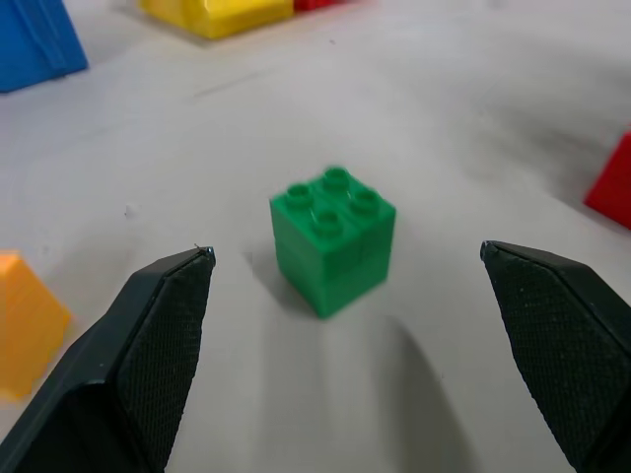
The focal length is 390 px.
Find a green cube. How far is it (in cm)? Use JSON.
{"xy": [332, 237], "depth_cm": 12.2}
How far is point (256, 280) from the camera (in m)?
0.154
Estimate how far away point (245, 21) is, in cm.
34.1
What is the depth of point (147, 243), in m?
0.171
